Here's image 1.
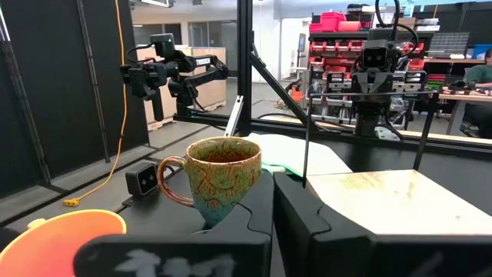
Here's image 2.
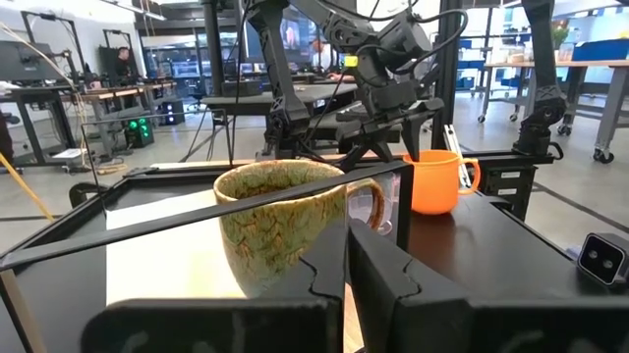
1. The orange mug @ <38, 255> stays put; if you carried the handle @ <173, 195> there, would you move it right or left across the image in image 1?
left
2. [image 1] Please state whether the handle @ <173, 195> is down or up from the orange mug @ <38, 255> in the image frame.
up
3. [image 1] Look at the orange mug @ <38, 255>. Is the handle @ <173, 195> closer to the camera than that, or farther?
farther
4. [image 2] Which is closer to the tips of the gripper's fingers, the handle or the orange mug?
handle
